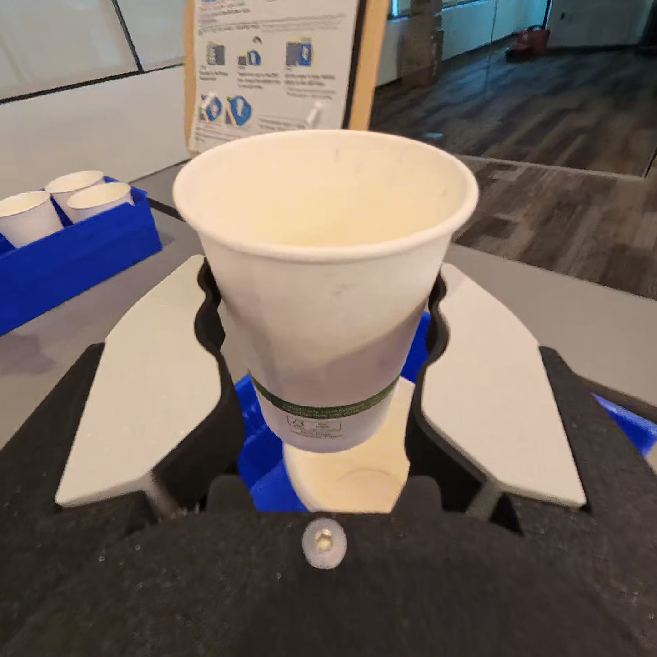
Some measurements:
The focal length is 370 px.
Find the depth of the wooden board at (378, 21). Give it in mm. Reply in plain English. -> The camera is separated from the wooden board at (378, 21) by 315 mm.
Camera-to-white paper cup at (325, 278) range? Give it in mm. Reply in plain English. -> The distance between the lens and the white paper cup at (325, 278) is 82 mm.
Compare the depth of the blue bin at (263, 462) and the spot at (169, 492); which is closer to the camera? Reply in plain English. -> Weighing the blue bin at (263, 462) against the spot at (169, 492) for camera distance, the nearer is the spot at (169, 492).
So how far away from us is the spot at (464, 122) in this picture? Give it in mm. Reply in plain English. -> The spot at (464, 122) sits 3269 mm from the camera.
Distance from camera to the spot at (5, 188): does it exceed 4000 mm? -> no
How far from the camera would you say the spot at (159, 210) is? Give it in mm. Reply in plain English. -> The spot at (159, 210) sits 734 mm from the camera.
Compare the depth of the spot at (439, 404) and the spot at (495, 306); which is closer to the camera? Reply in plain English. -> For the spot at (439, 404) versus the spot at (495, 306), closer to the camera is the spot at (439, 404).
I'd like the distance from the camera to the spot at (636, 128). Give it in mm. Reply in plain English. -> From the lens, the spot at (636, 128) is about 2643 mm away.
